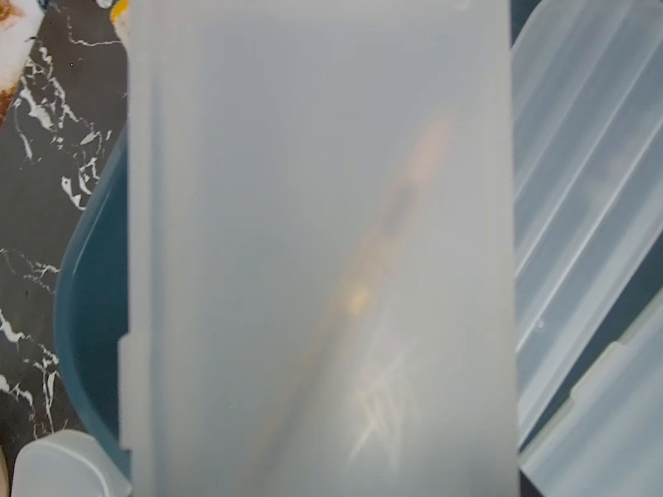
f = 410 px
<question>What's the camera's distance to the spot at pixel 576,411?</question>
<answer>143 mm</answer>
<question>From the camera, how far is the spot at pixel 662,470?</question>
<answer>135 mm</answer>
<question>I'd like the distance from the camera to the spot at pixel 537,428.</question>
<answer>149 mm</answer>
<question>What's the depth of the spot at pixel 631,372 in this frame?</question>
<answer>137 mm</answer>
<question>Any idea how far the spot at pixel 258,39 is from the spot at pixel 646,9?</question>
<answer>144 mm</answer>
<question>Depth to the spot at pixel 646,9, please.</question>
<answer>136 mm</answer>
<question>which one is more distant the spot at pixel 258,39 or the spot at pixel 2,155</question>
<answer>The spot at pixel 2,155</answer>
